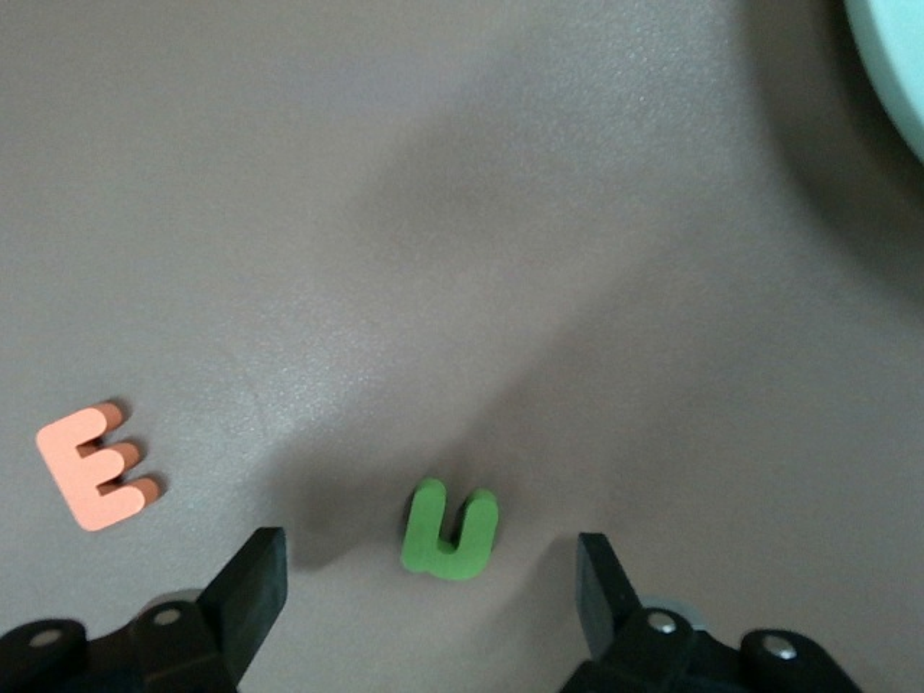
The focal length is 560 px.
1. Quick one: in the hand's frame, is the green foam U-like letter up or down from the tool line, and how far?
Up 9 millimeters
